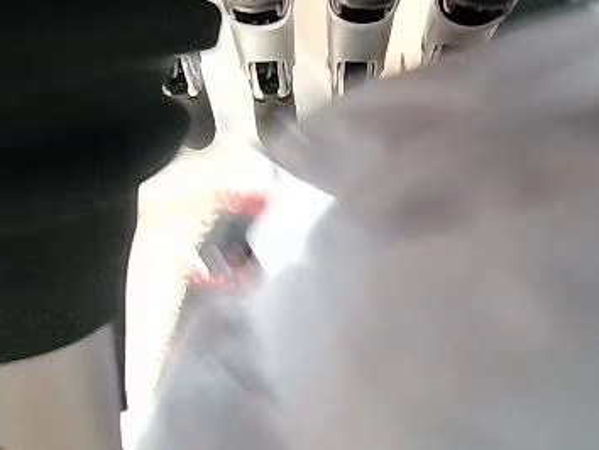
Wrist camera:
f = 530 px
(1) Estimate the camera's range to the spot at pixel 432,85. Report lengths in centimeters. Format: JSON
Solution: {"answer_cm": 13.1}
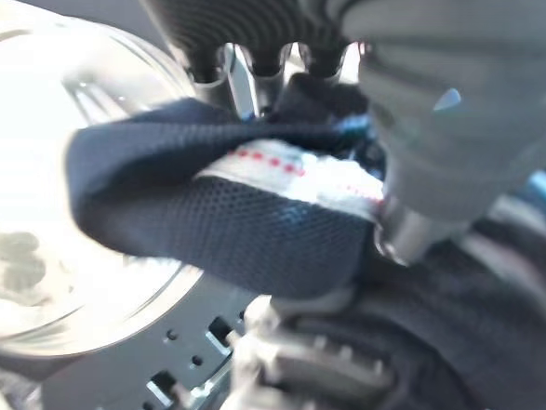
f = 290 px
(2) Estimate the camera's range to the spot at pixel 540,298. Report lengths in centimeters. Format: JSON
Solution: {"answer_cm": 9.6}
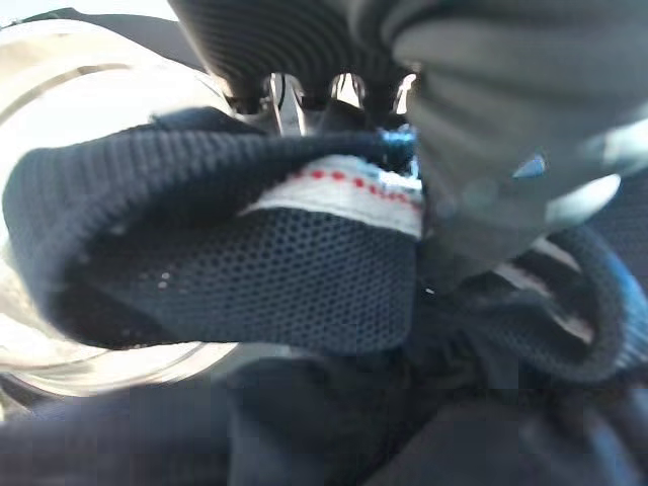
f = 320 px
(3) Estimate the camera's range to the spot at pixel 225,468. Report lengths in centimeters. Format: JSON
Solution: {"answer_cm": 6.5}
